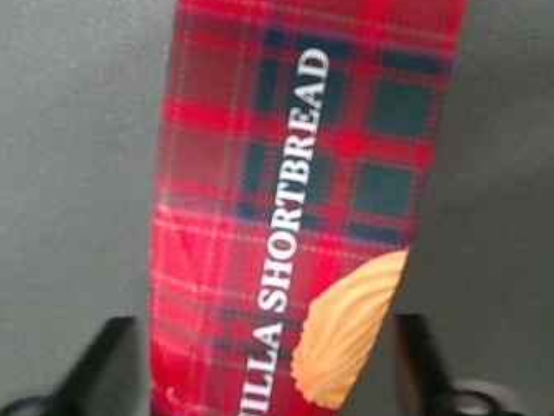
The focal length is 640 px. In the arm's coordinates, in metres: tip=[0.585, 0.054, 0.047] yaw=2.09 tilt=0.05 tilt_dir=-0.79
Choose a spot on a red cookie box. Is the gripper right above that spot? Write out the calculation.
Red cookie box: pixel (307, 203)
Spot straight below the gripper: (260, 334)
Offset right in the picture ≈ 0.015 m
Offset up in the picture ≈ 0.052 m
Picture right, in the arm's axes = (cos(yaw), sin(yaw)) = (cos(2.09), sin(2.09)) = (-0.496, 0.868)
Picture up, in the arm's axes = (-sin(yaw), cos(yaw)) = (-0.868, -0.496)
Move = offset right × picture right + offset up × picture up = 0.015 × (-0.496, 0.868) + 0.052 × (-0.868, -0.496) = (-0.053, -0.013) m
Goal = tip + move = (0.585, 0.054) + (-0.053, -0.013) = (0.532, 0.041) m
Length of the move = √((-0.053)² + (-0.013)²) = 0.055 m
Lined up (within 0.02 m)? 0.055 ≥ 0.02, so no
